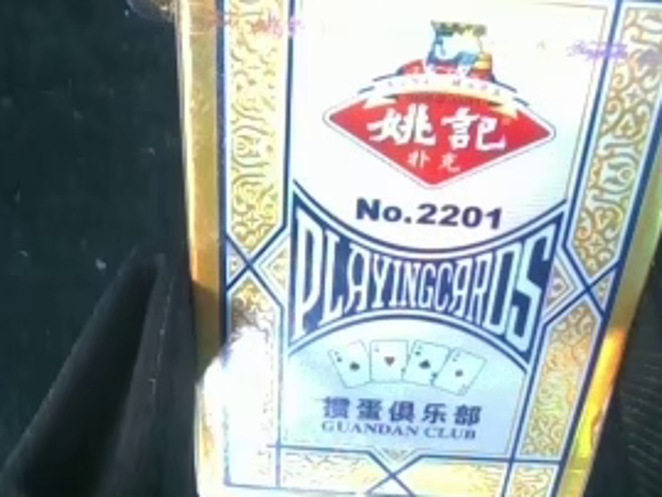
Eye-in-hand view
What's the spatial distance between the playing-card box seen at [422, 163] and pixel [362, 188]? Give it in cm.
0.8 cm
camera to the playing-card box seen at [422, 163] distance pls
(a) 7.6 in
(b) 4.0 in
(b) 4.0 in
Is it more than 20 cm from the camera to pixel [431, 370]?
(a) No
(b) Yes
(a) No
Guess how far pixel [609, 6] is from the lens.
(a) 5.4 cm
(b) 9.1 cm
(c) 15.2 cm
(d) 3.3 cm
(b) 9.1 cm
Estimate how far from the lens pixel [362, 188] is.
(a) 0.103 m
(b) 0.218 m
(a) 0.103 m
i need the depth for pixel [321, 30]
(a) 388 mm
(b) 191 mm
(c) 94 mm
(c) 94 mm
